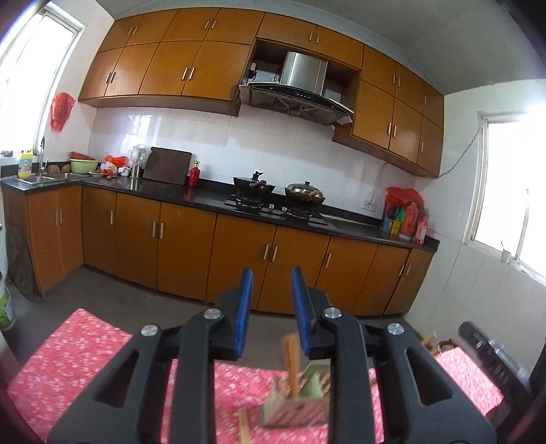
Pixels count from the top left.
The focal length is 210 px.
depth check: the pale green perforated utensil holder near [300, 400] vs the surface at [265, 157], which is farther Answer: the surface at [265, 157]
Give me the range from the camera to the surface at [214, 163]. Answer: approximately 1.73 meters
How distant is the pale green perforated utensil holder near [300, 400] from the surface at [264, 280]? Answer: approximately 1.23 meters
